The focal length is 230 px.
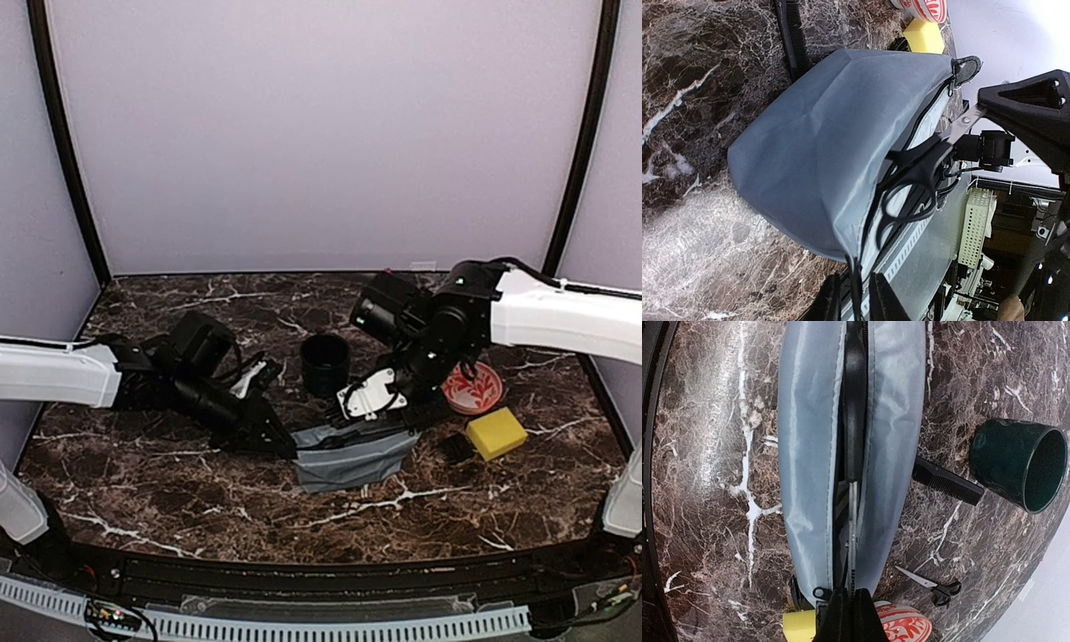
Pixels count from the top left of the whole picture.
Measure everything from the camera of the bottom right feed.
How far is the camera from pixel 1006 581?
0.362 metres

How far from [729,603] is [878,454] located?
25.9 cm

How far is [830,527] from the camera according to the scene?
122 millimetres

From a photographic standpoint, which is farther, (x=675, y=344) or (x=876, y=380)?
(x=675, y=344)

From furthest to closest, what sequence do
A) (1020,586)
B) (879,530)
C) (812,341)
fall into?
(1020,586) → (879,530) → (812,341)

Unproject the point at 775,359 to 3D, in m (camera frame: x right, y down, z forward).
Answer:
(-0.060, -0.098, 0.161)

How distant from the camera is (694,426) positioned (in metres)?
0.161

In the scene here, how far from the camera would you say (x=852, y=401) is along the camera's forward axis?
0.289ft

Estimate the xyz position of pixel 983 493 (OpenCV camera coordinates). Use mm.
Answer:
(167, 14, 253)

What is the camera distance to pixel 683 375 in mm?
144

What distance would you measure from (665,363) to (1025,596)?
0.781 meters

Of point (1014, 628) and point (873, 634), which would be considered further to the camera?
point (1014, 628)

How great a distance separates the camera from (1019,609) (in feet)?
1.371

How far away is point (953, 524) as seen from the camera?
0.261 meters

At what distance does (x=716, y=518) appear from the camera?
0.633ft

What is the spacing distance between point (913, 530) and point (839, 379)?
20.1 centimetres

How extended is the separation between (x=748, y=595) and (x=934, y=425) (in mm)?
279
